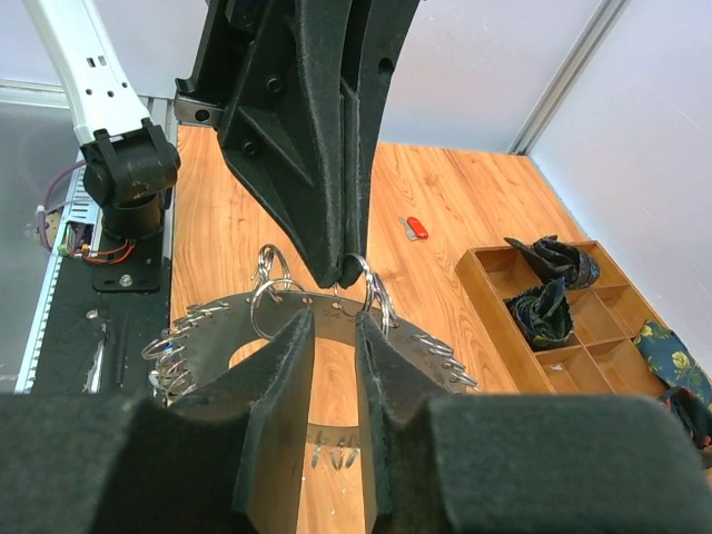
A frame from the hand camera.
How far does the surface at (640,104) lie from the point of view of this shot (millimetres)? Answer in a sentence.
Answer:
The z-distance from the camera to the surface at (640,104) is 726 millimetres.
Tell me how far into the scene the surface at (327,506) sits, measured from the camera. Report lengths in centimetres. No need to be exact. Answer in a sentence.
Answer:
In this image, the depth of the surface at (327,506) is roughly 40 centimetres.
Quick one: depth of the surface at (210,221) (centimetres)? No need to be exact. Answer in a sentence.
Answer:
The distance between the lens and the surface at (210,221) is 59 centimetres.
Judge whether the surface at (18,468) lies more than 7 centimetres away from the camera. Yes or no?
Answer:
No
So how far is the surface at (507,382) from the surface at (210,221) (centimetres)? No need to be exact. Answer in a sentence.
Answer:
The surface at (210,221) lies at a distance from the surface at (507,382) of about 44 centimetres.
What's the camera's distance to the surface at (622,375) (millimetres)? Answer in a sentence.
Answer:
The surface at (622,375) appears at a camera distance of 584 millimetres.
